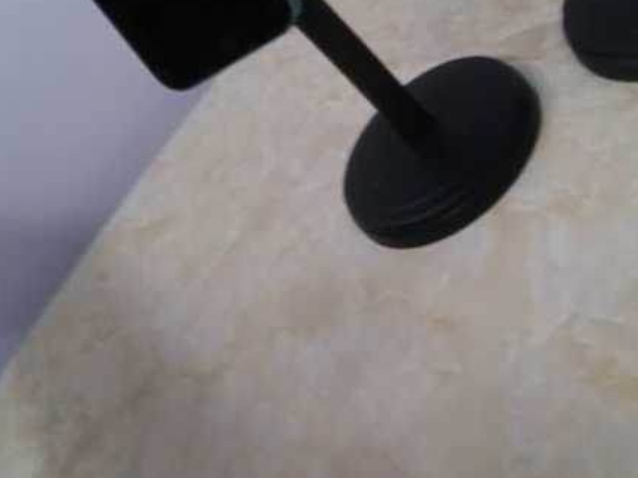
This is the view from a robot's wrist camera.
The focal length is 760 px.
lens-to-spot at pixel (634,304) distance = 26.1cm
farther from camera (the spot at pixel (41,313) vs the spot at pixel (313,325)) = the spot at pixel (41,313)
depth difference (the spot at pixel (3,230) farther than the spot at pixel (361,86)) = 31.0cm
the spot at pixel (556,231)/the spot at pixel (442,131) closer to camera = the spot at pixel (556,231)
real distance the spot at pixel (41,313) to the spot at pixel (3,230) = 9.0cm
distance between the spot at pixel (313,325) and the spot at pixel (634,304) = 16.9cm
